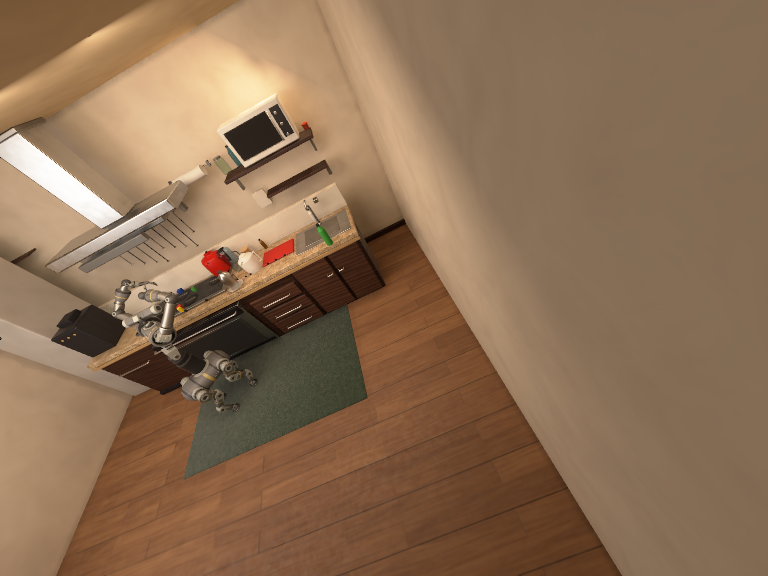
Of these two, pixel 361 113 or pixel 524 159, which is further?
pixel 361 113

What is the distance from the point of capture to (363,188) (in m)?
3.673

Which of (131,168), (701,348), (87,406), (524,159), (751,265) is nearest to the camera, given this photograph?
(751,265)

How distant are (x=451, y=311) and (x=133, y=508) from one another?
3837mm

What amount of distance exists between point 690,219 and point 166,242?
4.477 meters

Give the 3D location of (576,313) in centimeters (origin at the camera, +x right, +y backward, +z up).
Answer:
(48.7, -70.0, -6.5)

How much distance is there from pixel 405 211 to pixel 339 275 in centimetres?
116.5

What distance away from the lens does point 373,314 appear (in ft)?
10.733

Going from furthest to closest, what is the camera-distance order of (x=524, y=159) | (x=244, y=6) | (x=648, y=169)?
(x=244, y=6), (x=524, y=159), (x=648, y=169)

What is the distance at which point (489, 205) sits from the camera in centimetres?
91.0

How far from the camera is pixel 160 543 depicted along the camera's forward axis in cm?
250.1

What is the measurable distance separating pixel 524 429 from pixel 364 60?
8.939 ft

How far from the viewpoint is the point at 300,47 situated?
2612 millimetres

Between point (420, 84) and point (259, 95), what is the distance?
253.9 centimetres

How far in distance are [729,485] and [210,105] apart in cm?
387.0

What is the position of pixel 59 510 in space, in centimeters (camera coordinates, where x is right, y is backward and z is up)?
(-338.2, -288.5, -231.9)

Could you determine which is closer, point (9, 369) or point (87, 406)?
point (9, 369)

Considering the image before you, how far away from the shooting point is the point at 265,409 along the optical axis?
2.978m

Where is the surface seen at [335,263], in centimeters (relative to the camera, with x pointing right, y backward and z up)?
(-52.9, -301.9, 26.7)

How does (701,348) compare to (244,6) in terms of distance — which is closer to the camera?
(701,348)

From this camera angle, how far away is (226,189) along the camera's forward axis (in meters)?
3.268

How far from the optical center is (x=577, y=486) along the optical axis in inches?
59.47

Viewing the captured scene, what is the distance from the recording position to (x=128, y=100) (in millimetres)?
2562
